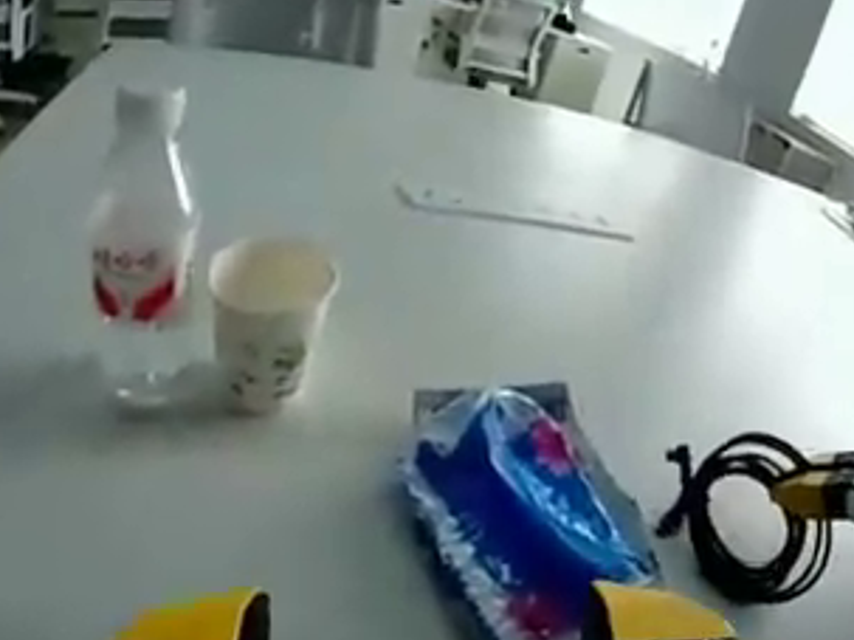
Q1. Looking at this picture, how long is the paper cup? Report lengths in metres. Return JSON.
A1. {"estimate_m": 0.096}

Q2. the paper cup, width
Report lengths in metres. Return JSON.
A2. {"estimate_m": 0.053}

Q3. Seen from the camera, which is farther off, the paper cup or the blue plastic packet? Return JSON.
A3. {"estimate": "paper cup"}

